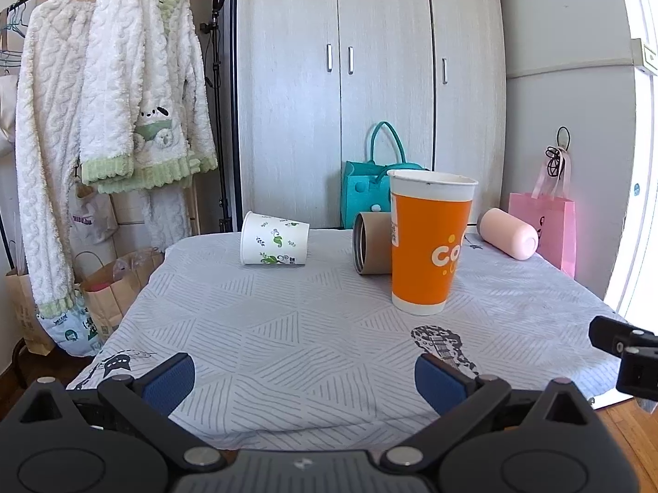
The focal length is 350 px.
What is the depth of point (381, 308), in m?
0.34
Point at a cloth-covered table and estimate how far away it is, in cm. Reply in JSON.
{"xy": [297, 342], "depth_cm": 29.3}
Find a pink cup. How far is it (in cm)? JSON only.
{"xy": [509, 233], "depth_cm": 47.0}
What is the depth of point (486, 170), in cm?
118.8
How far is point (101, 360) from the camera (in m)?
0.26
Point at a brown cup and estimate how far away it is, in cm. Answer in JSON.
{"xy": [372, 243], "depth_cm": 38.4}
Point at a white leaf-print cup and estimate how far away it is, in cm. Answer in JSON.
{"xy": [274, 239], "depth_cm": 41.6}
